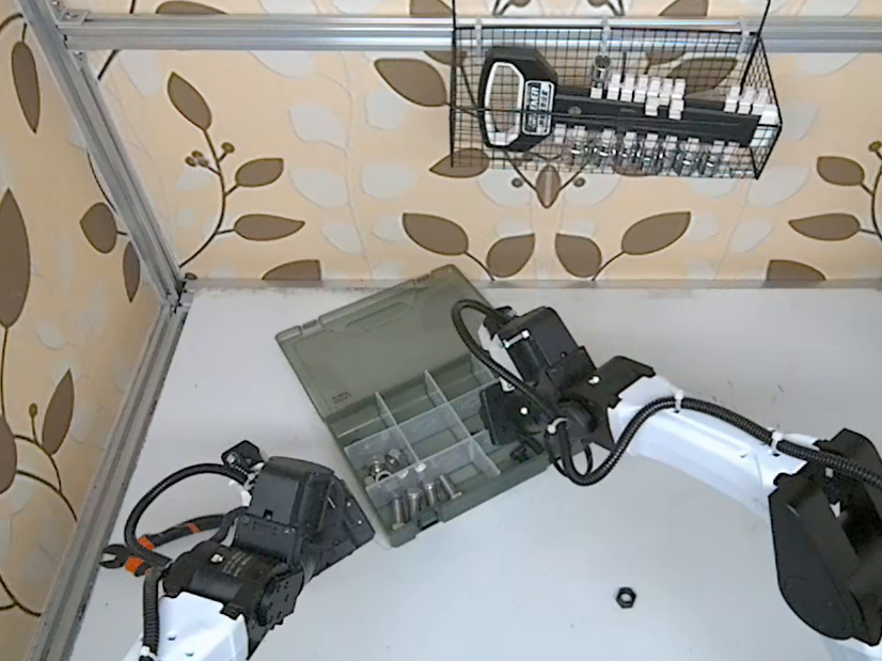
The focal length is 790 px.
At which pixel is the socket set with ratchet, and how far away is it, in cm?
(604, 123), 86.1 cm
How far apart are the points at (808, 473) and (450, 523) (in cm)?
50.9
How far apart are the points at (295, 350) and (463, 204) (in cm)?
32.5
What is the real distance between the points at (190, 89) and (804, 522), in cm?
89.7
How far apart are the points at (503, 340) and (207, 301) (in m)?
0.65
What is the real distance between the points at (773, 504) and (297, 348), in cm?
77.9
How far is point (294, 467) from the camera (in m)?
0.64
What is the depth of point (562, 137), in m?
0.90
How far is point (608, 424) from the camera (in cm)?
69.6
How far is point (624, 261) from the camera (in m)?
1.24
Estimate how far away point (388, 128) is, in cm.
102.8
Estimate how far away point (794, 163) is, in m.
1.08
